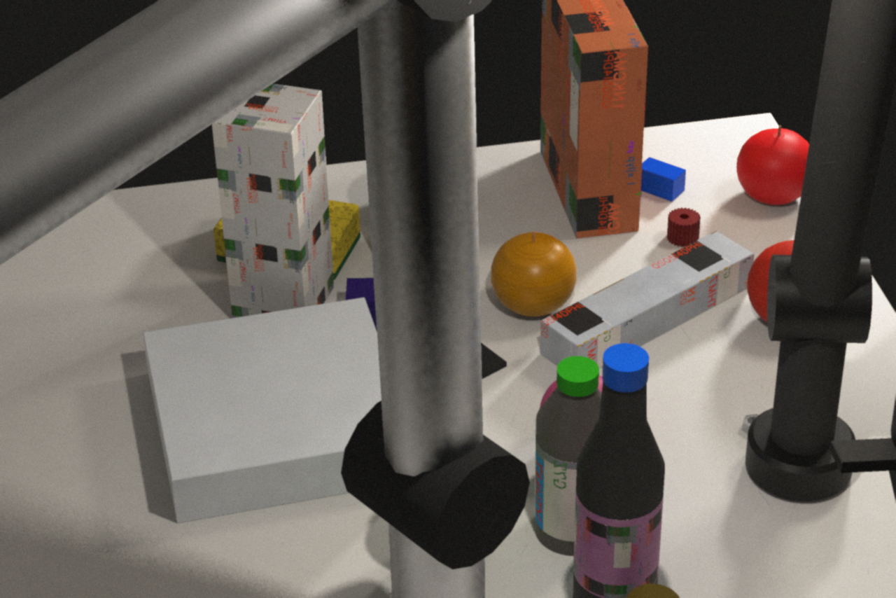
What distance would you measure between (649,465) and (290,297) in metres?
0.46

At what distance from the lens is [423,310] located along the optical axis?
3.680 feet

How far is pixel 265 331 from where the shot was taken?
160.1 cm

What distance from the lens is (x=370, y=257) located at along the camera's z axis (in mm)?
1759

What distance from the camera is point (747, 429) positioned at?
155.2 centimetres

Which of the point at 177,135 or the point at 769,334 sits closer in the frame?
the point at 177,135

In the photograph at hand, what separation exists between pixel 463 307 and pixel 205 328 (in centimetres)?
51.8

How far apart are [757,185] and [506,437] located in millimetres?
393

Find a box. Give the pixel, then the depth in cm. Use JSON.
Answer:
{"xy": [649, 300], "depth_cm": 164.0}

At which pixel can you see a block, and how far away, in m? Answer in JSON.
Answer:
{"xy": [662, 179], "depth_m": 1.815}

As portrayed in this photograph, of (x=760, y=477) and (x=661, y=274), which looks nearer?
(x=760, y=477)

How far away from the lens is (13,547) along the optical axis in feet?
4.81

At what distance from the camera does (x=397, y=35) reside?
1.01m

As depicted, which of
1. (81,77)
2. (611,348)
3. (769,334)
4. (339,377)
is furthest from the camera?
(339,377)

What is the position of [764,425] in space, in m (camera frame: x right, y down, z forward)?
(0.246, 0.098, 1.509)

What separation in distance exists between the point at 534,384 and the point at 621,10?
35.3 centimetres

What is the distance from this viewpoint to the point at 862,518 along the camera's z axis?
4.837ft

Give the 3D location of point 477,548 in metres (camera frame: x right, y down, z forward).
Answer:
(0.019, 0.158, 1.230)

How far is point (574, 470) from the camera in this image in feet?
4.58
